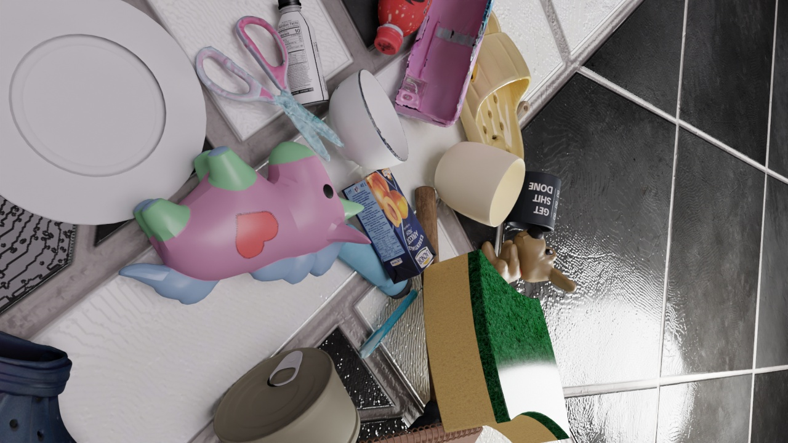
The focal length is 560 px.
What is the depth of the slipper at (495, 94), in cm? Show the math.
Edge pixels: (494, 13), (483, 143)
Physical size across the view ≈ 18.2 cm
Apparent size = √((494 − 483)² + (143 − 13)²) = 130 px
Distance from the camera = focal length × physical size ÷ apparent size = 560 × 18.2 ÷ 130 = 78.4 cm
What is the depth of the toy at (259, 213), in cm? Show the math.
Edge pixels: (121, 275), (356, 229)
Physical size across the view ≈ 23.4 cm
Apparent size = √((356 − 121)² + (275 − 229)²) = 239 px
Distance from the camera = focal length × physical size ÷ apparent size = 560 × 23.4 ÷ 239 = 54.8 cm
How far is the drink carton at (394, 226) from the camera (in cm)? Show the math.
Edge pixels: (365, 177), (418, 275)
Physical size across the view ≈ 13.2 cm
Apparent size = √((418 − 365)² + (275 − 177)²) = 111 px
Distance from the camera = focal length × physical size ÷ apparent size = 560 × 13.2 ÷ 111 = 66.6 cm
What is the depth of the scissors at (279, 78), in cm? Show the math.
Edge pixels: (211, 46), (326, 160)
Physical size across the view ≈ 16.6 cm
Apparent size = √((326 − 211)² + (160 − 46)²) = 162 px
Distance from the camera = focal length × physical size ÷ apparent size = 560 × 16.6 ÷ 162 = 57.4 cm
